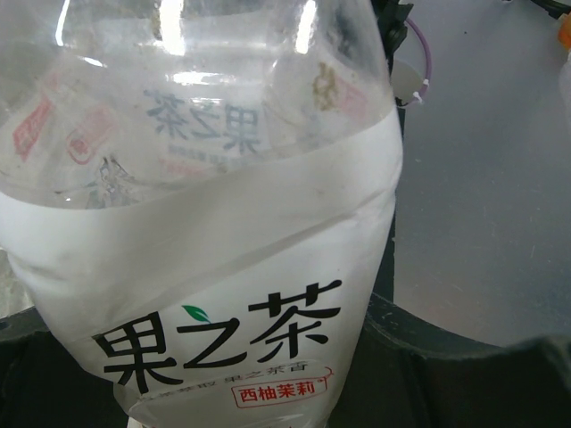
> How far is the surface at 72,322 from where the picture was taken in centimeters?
roughly 6.4 cm
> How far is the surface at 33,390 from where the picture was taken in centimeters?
roughly 6.2 cm
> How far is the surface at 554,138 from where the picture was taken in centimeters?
roughly 60.0 cm
